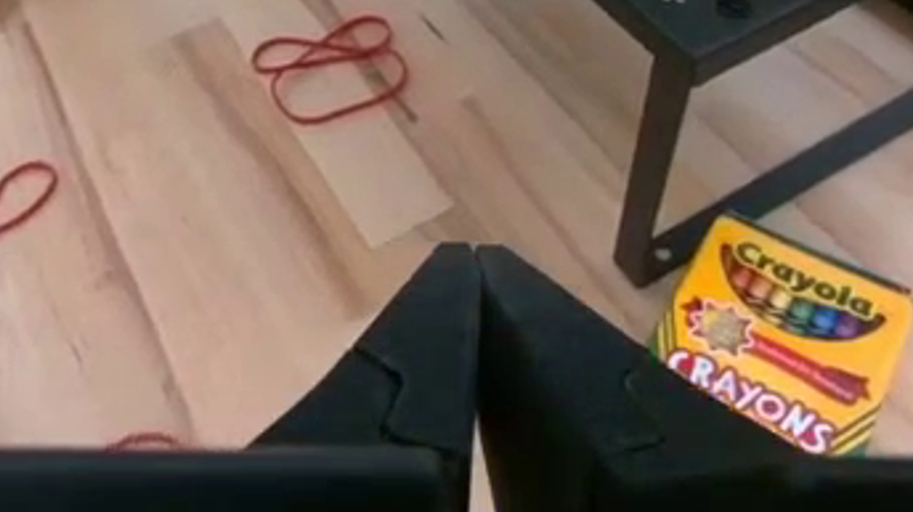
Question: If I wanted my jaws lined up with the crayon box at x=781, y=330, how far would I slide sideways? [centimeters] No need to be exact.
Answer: right by 12 centimeters

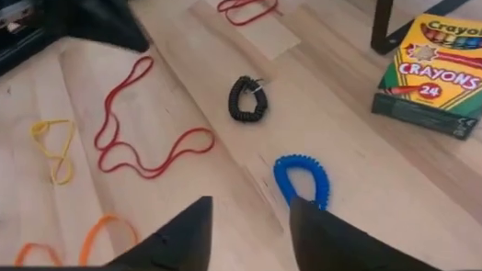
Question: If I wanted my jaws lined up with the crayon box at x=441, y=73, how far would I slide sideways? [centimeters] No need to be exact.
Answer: right by 15 centimeters

